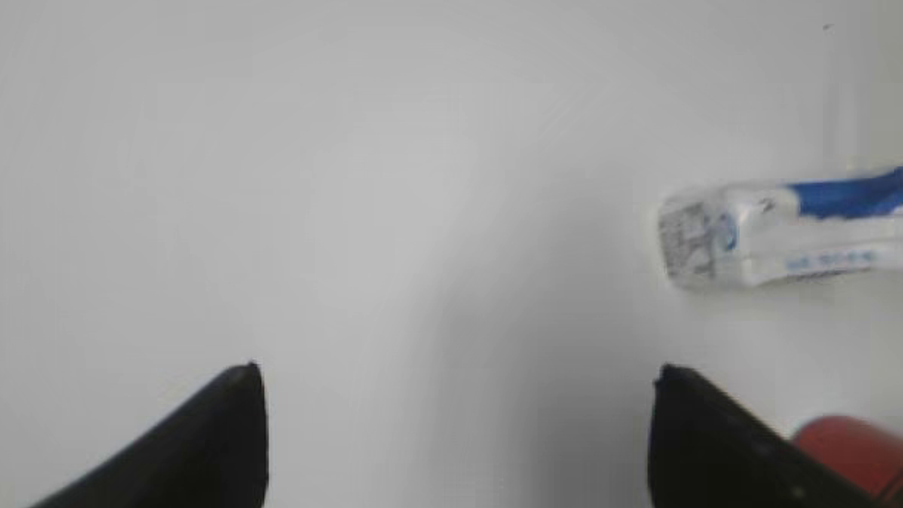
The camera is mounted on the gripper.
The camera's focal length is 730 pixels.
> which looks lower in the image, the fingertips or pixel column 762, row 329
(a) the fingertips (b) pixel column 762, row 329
a
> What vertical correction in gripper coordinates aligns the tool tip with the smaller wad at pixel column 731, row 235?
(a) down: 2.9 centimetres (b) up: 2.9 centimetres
a
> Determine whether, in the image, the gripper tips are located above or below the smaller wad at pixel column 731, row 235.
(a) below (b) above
a
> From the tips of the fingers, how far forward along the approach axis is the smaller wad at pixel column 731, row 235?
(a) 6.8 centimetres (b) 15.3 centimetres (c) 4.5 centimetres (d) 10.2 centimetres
b
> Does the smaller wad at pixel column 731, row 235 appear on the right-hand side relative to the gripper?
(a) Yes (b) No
a
